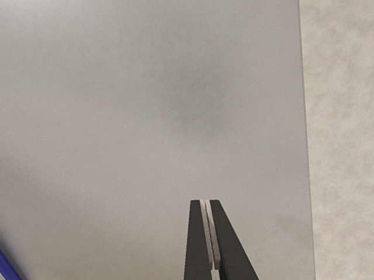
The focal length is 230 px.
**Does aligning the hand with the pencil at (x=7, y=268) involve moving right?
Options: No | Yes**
No

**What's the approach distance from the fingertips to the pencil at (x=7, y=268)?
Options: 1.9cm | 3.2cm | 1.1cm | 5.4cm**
5.4cm

